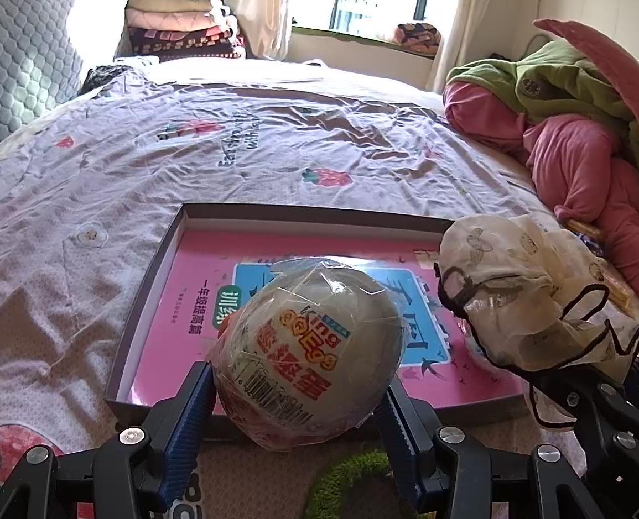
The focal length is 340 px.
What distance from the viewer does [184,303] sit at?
0.252 meters

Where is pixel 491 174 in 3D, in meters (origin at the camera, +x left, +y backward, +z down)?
(-0.321, -0.568, -0.161)

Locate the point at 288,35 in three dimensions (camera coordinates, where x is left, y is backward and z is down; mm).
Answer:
(202, -2187, -1708)

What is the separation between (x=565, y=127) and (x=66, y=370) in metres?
0.914

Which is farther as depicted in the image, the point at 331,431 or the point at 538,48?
the point at 538,48

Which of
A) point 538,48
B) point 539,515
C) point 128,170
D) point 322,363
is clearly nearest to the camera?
point 539,515

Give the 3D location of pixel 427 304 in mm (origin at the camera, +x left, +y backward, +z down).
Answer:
(-97, -292, 39)

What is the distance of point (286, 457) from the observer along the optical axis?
170 mm

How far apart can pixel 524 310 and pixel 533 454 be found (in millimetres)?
41

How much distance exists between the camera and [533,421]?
0.204 metres

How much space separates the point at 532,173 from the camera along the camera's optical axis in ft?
2.360

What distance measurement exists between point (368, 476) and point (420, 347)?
0.121 m

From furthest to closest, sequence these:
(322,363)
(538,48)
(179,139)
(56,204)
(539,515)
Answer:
(538,48) → (179,139) → (56,204) → (322,363) → (539,515)

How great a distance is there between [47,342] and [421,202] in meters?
0.467

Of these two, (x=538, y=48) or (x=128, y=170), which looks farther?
(x=538, y=48)

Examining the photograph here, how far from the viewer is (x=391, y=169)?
0.542 meters

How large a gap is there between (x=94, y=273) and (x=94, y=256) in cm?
2.4

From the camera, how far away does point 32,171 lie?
0.374 metres

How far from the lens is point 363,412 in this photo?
0.089 m

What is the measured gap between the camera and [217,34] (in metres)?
1.473

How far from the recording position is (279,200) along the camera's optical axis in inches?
16.14

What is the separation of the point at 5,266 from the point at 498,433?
44.4cm

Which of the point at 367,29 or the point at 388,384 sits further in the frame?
the point at 367,29
